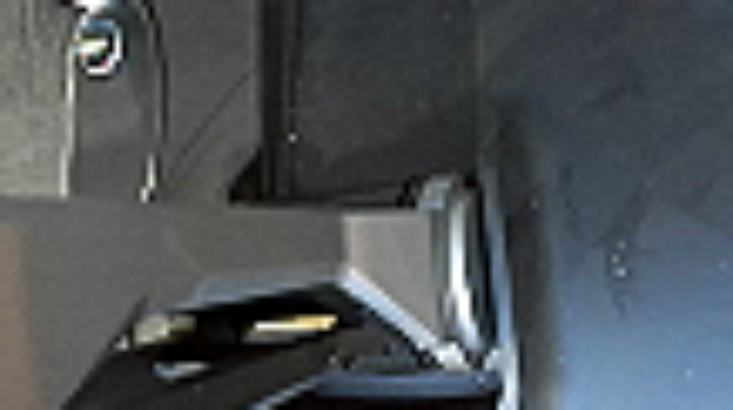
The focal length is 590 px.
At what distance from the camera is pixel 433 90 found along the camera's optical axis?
1.565ft

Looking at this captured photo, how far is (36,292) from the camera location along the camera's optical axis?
0.129 m

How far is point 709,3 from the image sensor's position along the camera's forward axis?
377mm

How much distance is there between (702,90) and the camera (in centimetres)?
37.0

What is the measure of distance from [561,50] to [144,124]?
375mm

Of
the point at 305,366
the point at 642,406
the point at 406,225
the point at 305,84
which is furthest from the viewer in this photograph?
the point at 305,84

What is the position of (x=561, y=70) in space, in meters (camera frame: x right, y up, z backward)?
(0.136, 0.093, -0.410)

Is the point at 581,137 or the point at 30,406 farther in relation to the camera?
the point at 581,137

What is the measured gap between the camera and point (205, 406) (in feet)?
0.598

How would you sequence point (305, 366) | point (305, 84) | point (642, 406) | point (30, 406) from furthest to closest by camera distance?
point (305, 84), point (642, 406), point (305, 366), point (30, 406)

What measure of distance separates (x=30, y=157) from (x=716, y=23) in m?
1.007

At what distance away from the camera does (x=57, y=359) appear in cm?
13.1

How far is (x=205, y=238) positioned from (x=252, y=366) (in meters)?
0.056

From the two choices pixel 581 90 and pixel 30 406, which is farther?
pixel 581 90

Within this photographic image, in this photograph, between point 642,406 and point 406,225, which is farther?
point 642,406

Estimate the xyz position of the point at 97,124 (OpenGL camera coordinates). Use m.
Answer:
(-0.263, 0.078, -0.587)

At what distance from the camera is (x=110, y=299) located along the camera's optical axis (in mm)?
146

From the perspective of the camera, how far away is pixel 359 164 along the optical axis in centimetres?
48.8

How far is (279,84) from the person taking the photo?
532mm

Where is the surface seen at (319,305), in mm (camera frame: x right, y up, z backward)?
(-23, -49, -284)

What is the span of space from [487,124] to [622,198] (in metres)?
0.106

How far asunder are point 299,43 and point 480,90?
0.644 ft

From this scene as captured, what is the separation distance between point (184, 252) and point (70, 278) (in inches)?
1.50
